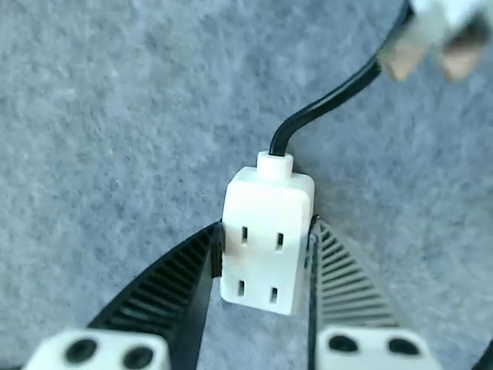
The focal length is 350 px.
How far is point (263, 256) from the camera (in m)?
0.124
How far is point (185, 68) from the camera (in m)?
0.125
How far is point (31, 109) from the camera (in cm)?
14.4
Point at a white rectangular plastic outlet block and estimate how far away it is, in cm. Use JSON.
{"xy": [269, 202], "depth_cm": 11.8}
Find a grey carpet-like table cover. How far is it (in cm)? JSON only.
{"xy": [101, 116], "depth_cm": 13.9}
